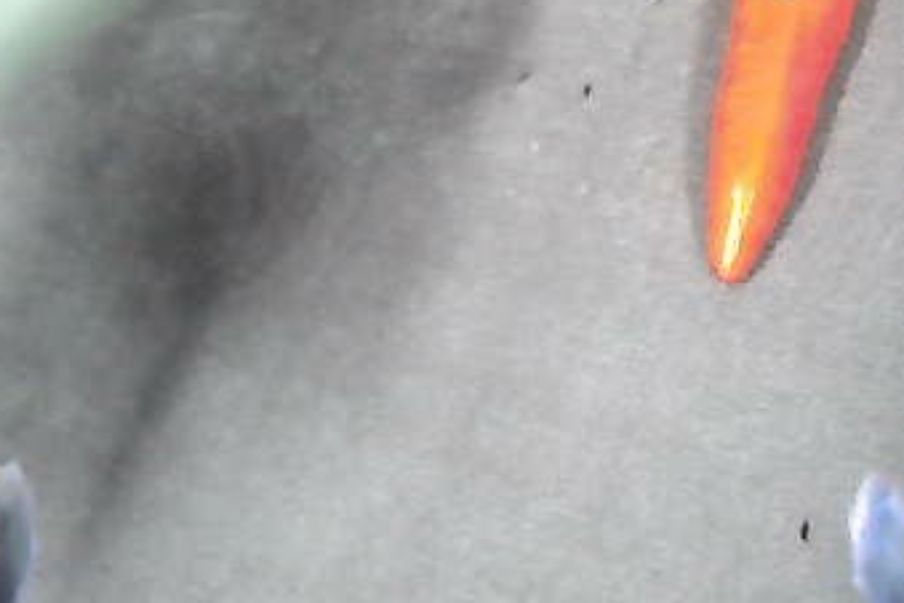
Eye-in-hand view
### Could you work out how far sideways the hand has to go to line up with the carrot near [785, 44]?
(A) left 101 mm
(B) right 101 mm
(B) right 101 mm

### How far should the end effector advance along its axis to be level with the carrot near [785, 44]?
(A) 251 mm
(B) 537 mm
(C) 172 mm
(D) 367 mm
(A) 251 mm

